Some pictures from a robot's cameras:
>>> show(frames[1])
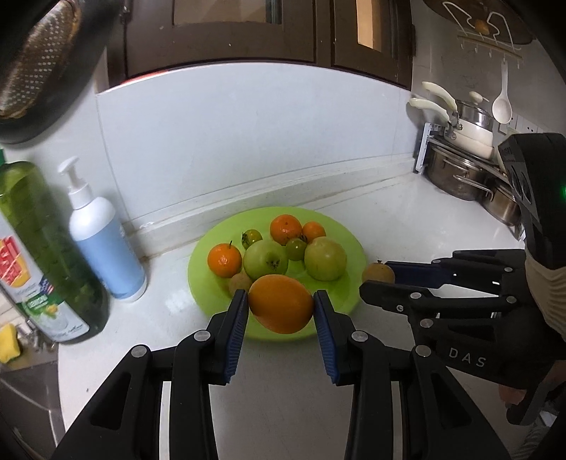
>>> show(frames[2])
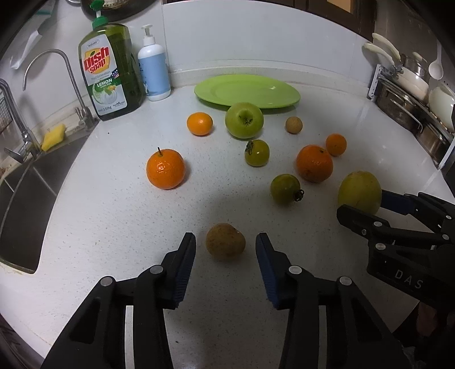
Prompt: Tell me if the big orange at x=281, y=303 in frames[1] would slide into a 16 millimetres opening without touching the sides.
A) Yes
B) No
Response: B

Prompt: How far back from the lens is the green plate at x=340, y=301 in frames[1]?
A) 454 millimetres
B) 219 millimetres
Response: B

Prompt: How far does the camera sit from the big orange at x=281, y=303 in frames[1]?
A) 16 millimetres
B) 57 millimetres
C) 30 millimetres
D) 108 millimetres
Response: D

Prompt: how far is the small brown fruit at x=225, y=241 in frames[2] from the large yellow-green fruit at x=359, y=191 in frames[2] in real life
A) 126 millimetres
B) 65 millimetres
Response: A

